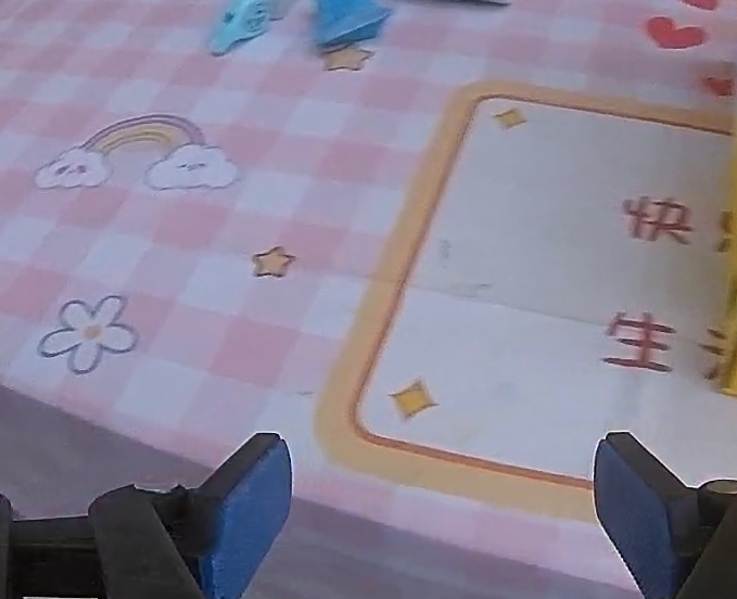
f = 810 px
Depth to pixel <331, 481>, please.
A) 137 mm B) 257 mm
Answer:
B)
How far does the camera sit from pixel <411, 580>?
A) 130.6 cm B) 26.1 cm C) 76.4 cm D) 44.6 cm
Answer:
B)
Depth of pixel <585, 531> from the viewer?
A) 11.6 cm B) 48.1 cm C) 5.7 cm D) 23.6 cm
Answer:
D)
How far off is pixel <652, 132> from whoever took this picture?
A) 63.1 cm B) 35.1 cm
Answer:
B)
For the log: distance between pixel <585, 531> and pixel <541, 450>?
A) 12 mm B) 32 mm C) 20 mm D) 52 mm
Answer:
B)
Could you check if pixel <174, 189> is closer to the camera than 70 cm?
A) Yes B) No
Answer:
A)
